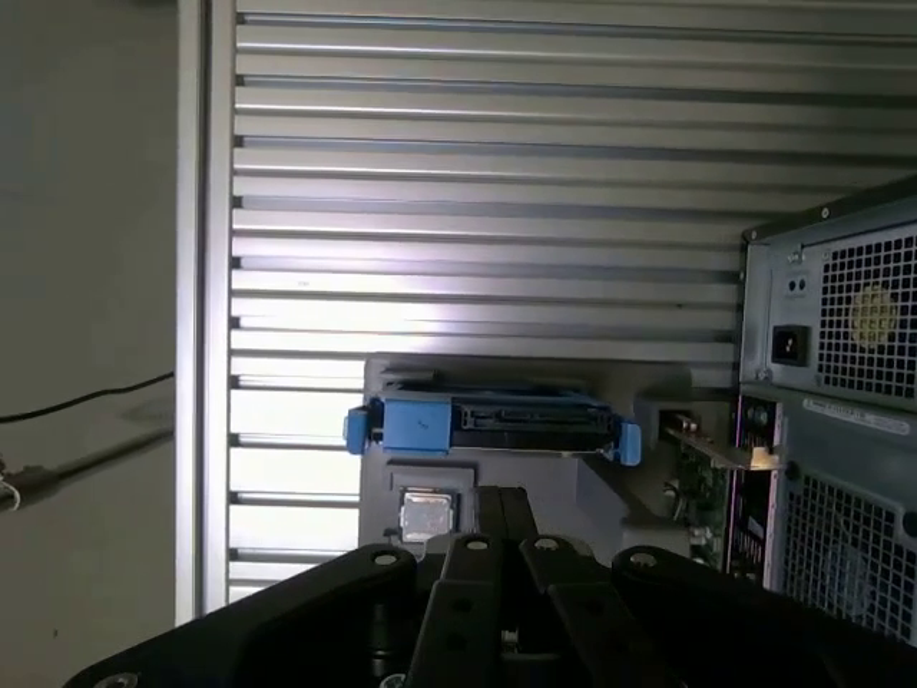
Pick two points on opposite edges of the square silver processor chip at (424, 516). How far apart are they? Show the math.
Actual size ≈ 3.4 cm
Opposite edges: (400, 516), (453, 516)
Apparent size = 453 - 400 = 53 px
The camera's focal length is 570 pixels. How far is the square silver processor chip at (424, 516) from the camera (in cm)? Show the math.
Distance = focal length * actual size / apparent size = 570 * 3.4 / 53 = 36.6 cm
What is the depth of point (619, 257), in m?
0.37
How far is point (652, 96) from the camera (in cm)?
36.8
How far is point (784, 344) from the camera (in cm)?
34.4
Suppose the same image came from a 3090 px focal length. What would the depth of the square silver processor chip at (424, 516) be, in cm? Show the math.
Distance = focal length * actual size / apparent size = 3090 * 3.4 / 53 = 198.2 cm
